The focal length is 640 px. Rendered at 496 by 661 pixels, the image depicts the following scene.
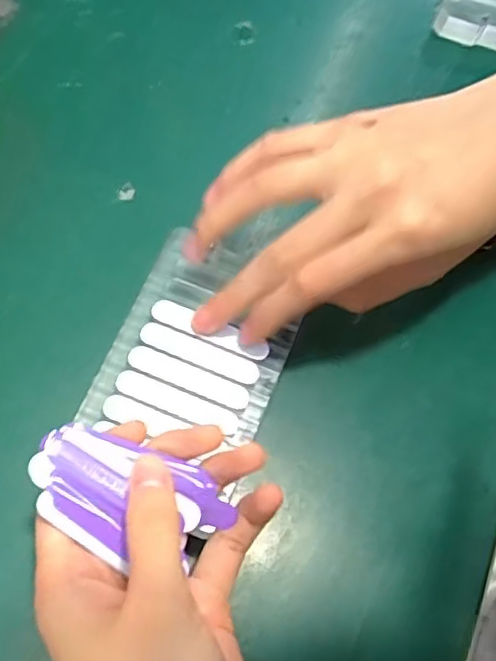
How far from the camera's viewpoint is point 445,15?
0.399 meters

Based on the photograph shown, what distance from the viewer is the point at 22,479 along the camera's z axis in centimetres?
23.7

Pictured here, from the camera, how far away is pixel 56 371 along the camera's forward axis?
26.0 cm

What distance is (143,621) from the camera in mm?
160

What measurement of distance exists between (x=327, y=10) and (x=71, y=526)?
338 millimetres

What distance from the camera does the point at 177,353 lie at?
267 mm

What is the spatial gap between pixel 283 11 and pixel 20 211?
204mm

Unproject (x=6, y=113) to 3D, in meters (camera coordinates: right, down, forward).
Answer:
(-0.123, -0.109, 0.330)

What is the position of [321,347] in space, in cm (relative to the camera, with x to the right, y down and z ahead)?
(3.1, 0.9, 28.8)

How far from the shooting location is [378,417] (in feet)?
0.912

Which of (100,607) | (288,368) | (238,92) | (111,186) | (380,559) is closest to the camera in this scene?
(100,607)

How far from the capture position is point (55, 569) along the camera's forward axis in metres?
0.178

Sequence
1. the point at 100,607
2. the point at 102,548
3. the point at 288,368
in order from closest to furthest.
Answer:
1. the point at 100,607
2. the point at 102,548
3. the point at 288,368

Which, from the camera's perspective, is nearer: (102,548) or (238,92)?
(102,548)

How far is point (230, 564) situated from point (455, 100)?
0.635ft

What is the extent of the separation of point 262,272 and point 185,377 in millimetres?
52

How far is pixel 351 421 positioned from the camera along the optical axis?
27.4cm

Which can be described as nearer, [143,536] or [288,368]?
[143,536]

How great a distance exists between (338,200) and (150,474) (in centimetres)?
11.9

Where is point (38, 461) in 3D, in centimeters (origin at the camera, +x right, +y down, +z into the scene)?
(-6.7, 4.2, 19.6)

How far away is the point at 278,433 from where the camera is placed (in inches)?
10.48

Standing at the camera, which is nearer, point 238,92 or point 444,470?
point 444,470

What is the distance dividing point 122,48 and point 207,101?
0.058m
